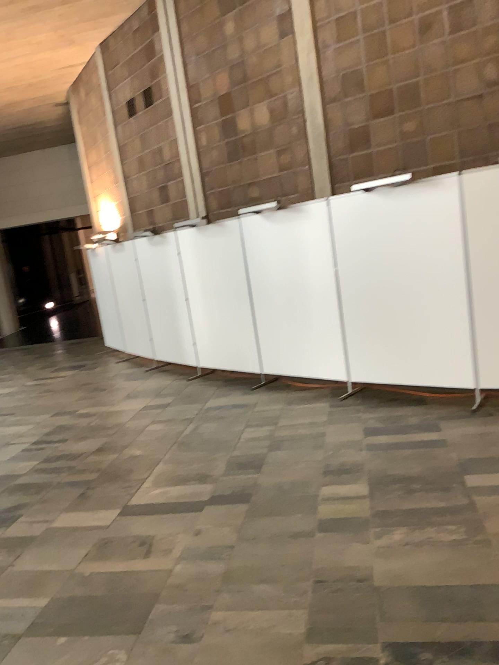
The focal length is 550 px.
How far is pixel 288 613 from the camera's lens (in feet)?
8.22

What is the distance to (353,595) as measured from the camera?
2547 mm

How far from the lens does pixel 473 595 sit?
7.95 feet

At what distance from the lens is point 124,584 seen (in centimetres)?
290

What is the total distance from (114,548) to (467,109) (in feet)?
14.2

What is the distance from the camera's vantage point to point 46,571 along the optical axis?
314 centimetres

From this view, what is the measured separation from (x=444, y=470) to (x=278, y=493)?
1.11 meters

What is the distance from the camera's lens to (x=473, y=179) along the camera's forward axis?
442 centimetres

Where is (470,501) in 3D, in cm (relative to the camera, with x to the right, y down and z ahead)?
(129, 102, 321)

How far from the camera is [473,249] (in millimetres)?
4500

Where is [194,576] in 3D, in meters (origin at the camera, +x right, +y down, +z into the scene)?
(-0.28, 1.31, 2.88)

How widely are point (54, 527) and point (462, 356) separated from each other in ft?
11.5

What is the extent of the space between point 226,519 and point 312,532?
58cm

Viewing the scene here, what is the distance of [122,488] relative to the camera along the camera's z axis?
413 cm

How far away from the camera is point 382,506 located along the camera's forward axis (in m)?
3.29

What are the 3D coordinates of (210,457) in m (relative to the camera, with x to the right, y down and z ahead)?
(-0.31, 1.07, 4.49)
